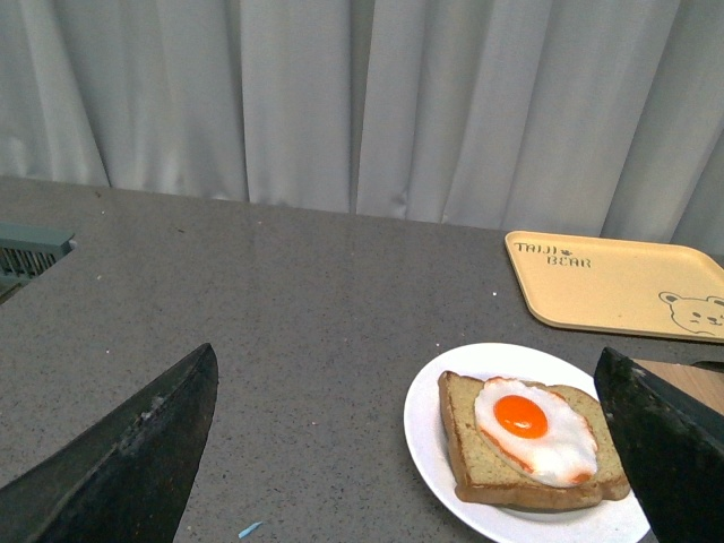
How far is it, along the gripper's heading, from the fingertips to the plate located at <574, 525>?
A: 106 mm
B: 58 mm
A
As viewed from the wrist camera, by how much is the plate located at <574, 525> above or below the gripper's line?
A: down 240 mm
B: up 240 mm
A
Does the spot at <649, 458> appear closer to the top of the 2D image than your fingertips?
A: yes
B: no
B
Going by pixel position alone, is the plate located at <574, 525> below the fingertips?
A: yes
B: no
A
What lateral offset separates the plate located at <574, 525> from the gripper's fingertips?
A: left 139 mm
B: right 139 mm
B
